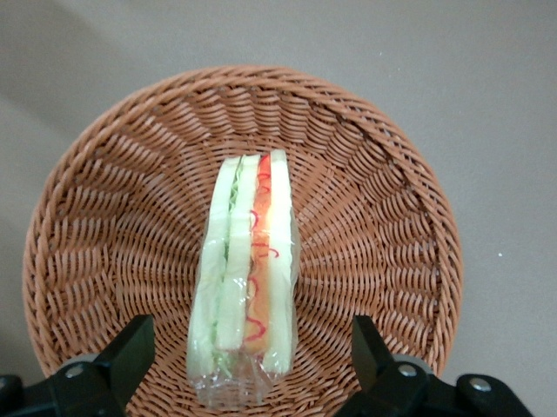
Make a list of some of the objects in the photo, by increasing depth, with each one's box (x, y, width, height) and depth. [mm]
- wrapped sandwich: [186, 150, 113, 257], 155 mm
- brown wicker basket: [23, 66, 439, 350], 266 mm

